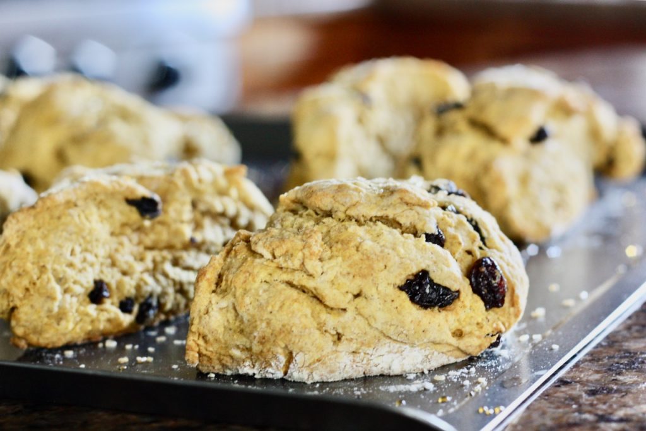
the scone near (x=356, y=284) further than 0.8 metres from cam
no
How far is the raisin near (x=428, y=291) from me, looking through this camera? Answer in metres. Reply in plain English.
Maybe 0.390 metres.
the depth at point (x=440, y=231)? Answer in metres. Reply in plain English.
It's about 0.403 metres away.
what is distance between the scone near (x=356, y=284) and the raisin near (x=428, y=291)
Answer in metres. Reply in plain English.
The distance is about 0.019 metres.
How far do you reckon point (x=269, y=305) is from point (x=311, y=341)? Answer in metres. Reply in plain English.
0.015 metres
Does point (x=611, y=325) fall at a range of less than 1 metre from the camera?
yes
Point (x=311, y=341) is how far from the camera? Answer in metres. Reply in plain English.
Approximately 0.386 metres.
